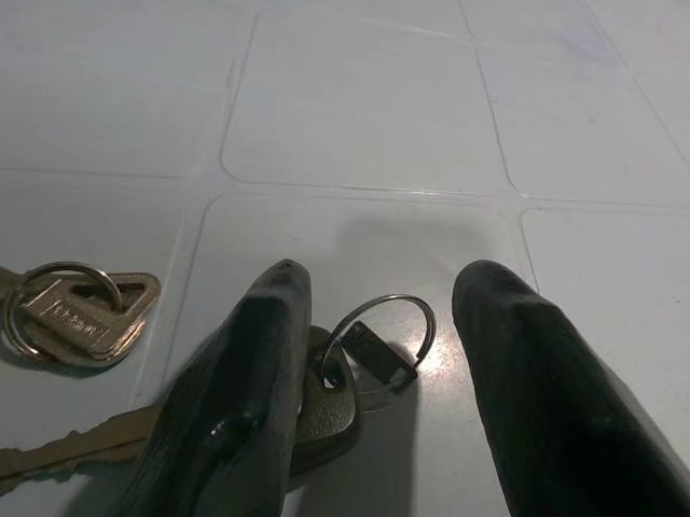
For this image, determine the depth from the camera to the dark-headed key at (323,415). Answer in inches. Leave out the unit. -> 3.7
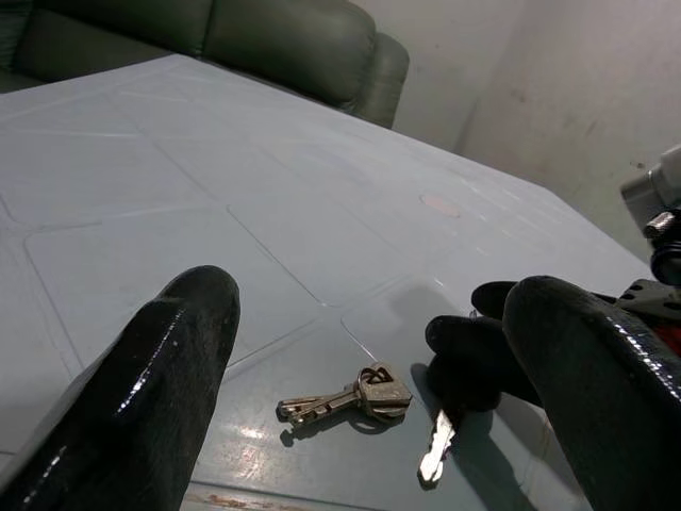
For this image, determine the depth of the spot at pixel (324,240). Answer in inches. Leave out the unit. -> 11.3
